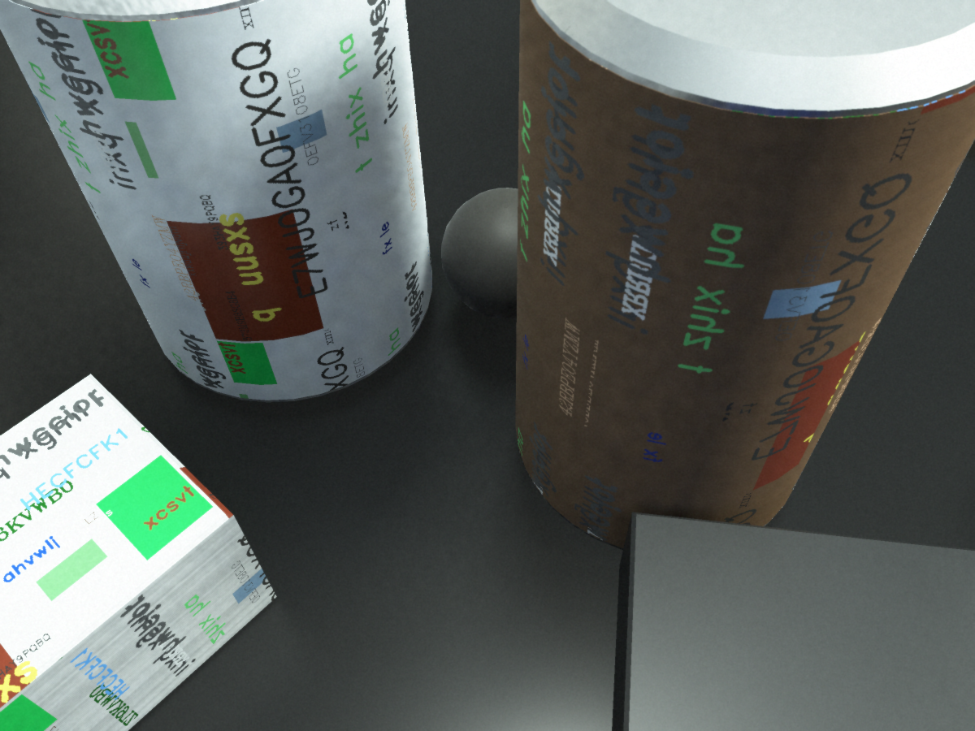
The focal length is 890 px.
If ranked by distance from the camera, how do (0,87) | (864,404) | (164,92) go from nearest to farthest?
(164,92) < (864,404) < (0,87)

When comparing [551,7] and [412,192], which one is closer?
[551,7]

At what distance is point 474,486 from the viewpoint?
0.671 ft

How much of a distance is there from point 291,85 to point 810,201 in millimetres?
88

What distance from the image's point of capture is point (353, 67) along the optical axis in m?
0.158

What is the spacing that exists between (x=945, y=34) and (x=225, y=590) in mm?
148

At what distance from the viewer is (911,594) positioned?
160 mm

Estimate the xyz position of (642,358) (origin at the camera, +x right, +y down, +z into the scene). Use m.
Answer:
(0.024, -0.001, 0.139)

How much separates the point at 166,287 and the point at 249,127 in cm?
5.0

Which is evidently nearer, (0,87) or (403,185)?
(403,185)

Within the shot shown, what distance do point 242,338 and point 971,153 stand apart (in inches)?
8.76

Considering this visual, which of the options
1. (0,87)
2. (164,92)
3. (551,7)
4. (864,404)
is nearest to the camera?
(551,7)

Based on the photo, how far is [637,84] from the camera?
0.338 ft

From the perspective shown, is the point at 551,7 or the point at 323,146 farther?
the point at 323,146

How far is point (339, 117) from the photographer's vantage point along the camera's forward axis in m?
0.161

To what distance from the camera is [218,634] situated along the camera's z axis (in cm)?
17.9

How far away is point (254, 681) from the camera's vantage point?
0.179 m

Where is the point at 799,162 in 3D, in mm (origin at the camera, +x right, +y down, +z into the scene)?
(36, -24, 104)

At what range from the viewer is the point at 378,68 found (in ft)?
0.539

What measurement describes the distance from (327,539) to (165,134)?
0.093 metres

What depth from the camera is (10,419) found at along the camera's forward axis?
0.218 metres

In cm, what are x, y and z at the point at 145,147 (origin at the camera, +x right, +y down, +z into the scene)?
(-5.9, -3.8, 15.4)

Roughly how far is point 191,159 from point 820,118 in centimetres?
10.6
